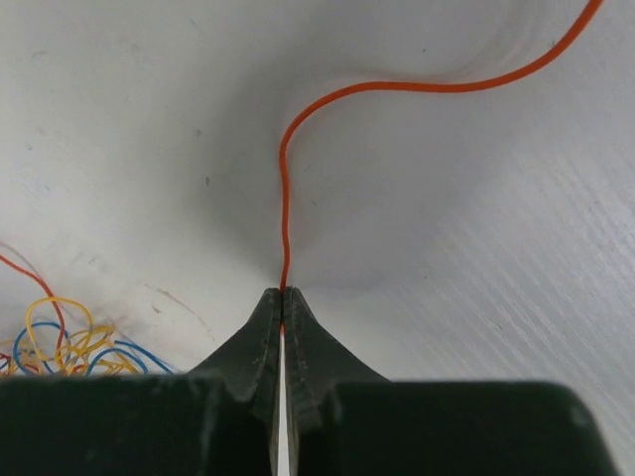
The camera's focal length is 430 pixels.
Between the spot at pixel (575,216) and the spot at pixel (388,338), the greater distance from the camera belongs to the spot at pixel (388,338).
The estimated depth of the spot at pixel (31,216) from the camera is nineteen centimetres.
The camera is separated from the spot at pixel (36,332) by twenty-six centimetres.
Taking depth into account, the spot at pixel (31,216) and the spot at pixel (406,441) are twenty-one centimetres apart.
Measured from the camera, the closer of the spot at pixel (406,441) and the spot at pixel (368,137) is the spot at pixel (406,441).
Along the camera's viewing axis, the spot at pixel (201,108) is thirteen centimetres out.
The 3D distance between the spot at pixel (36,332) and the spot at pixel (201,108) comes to twenty-two centimetres.
